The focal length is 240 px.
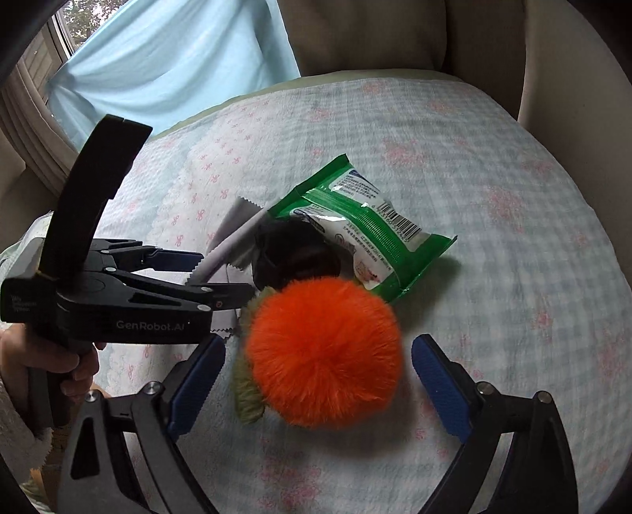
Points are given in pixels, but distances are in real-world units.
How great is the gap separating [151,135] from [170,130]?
46.9cm

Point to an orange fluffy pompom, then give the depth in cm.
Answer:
[324, 351], 8.6 cm

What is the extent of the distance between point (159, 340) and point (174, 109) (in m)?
1.007

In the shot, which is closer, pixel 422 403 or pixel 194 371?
pixel 194 371

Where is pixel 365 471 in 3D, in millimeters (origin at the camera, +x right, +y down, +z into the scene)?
(27, 113, 101)

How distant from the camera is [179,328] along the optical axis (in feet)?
0.331

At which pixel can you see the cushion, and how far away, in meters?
[493,197], 0.163 meters

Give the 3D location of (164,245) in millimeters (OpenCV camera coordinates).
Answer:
(-179, -30, 243)

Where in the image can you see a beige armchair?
(395, 35)

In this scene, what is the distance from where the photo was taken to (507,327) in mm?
116

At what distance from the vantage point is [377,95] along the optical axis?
29.3 centimetres

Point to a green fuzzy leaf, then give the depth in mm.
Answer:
(247, 395), 98 mm

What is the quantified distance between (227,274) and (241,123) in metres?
0.311

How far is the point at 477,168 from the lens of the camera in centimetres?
18.3

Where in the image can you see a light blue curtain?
(170,59)

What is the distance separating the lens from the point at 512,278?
0.129 metres

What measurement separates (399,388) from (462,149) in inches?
9.32

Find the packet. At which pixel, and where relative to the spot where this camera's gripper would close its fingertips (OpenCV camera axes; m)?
(367,229), offset (0.027, -0.059, 0.002)

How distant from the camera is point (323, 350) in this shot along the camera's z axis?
0.284ft

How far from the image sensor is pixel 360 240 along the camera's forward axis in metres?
0.130

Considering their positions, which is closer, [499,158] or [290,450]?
[290,450]

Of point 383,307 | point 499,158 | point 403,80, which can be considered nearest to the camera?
point 383,307

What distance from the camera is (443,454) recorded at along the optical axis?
92mm
